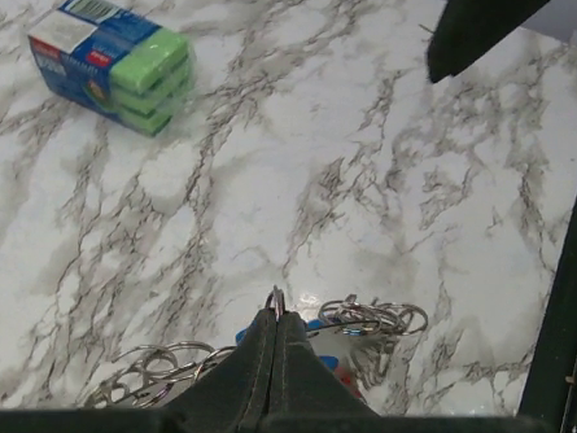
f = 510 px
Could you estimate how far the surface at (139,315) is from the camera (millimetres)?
372
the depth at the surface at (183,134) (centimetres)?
47.9
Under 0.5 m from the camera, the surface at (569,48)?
No
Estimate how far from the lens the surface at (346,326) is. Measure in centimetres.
36.7
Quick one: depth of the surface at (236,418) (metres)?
0.072
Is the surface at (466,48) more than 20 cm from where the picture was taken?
No
